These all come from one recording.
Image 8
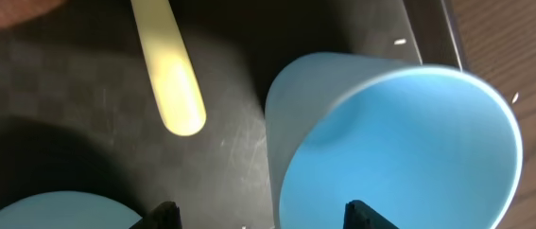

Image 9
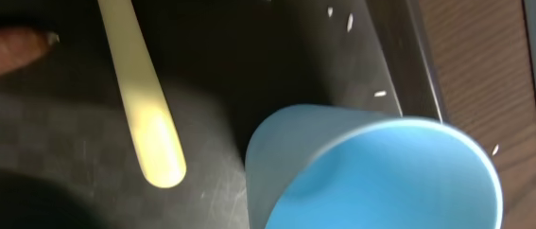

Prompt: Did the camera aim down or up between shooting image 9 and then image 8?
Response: Down

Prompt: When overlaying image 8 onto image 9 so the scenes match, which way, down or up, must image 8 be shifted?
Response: Down

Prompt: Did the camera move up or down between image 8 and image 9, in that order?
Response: Up

